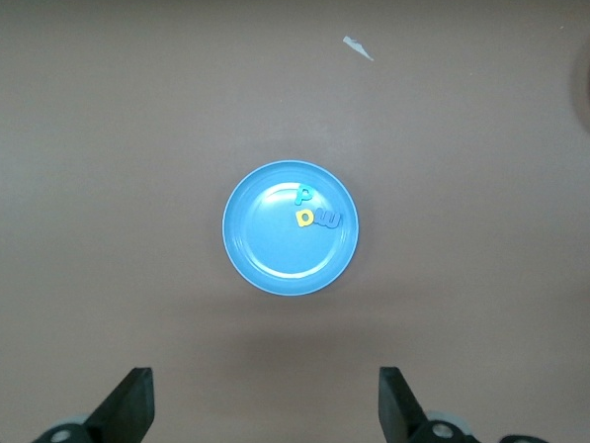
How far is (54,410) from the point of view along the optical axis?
59.7cm

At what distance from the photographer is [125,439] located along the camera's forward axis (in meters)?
0.121

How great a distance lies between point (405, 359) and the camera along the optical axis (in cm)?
58.2

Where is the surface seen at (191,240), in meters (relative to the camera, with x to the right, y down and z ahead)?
(-0.159, 0.030, 0.583)

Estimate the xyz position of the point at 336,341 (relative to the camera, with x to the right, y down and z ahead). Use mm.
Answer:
(63, 184, 583)

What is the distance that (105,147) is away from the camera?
0.581 meters

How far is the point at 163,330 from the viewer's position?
58.9cm

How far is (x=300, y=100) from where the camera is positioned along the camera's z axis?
0.573 metres

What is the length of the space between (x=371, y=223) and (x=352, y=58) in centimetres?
24.6

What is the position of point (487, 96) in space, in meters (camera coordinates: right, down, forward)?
(0.284, -0.184, 0.567)

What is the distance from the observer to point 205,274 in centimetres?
58.4

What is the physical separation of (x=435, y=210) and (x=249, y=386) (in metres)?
0.392

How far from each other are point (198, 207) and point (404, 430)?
1.667 ft

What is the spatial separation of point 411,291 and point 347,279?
9.9 centimetres

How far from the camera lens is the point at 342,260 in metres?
0.564

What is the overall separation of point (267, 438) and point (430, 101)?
57.3 cm

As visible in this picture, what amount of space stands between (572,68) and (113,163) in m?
0.696

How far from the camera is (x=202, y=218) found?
582mm
